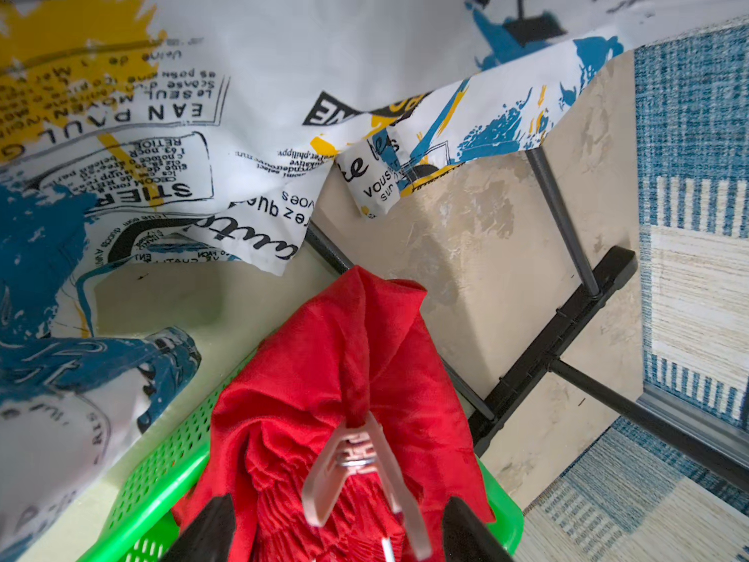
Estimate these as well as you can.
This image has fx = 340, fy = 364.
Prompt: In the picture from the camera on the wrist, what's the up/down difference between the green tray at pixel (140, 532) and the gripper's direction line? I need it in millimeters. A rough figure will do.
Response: Down: 84 mm

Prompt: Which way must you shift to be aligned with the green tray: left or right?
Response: Left

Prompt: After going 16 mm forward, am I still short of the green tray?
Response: Yes

